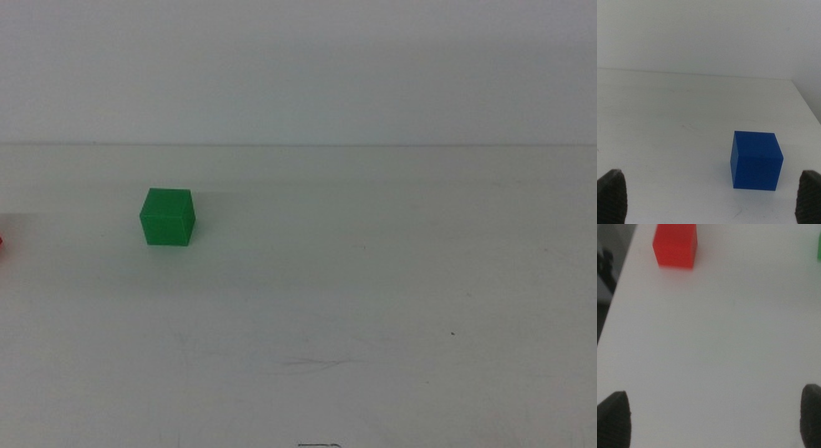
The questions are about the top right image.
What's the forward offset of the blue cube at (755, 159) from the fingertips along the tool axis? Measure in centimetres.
17.9
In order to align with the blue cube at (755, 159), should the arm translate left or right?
right
